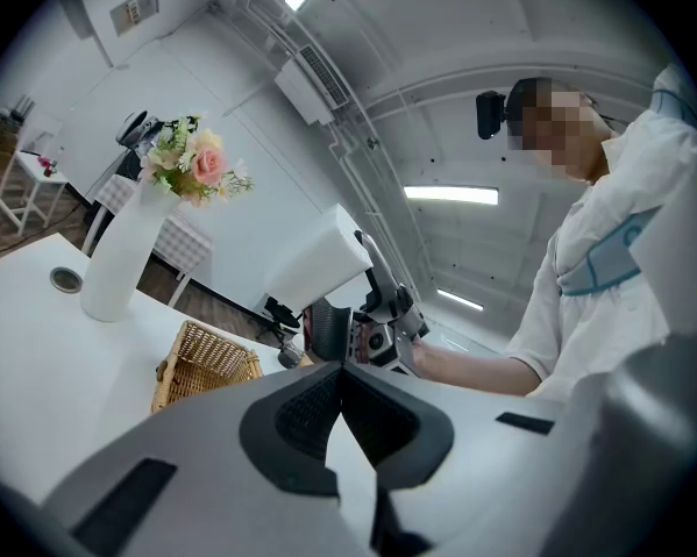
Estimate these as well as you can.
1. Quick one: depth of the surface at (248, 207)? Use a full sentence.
As far as I can tell, the surface at (248, 207) is 2.12 m from the camera.
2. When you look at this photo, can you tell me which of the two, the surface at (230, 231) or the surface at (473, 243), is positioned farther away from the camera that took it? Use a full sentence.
Checking the surface at (230, 231) against the surface at (473, 243), the farther from the camera turns out to be the surface at (473, 243).
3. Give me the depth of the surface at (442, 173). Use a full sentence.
The distance from the camera to the surface at (442, 173) is 2.42 m.
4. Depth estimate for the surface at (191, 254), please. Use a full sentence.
Looking through the camera, the surface at (191, 254) is about 1.07 m away.
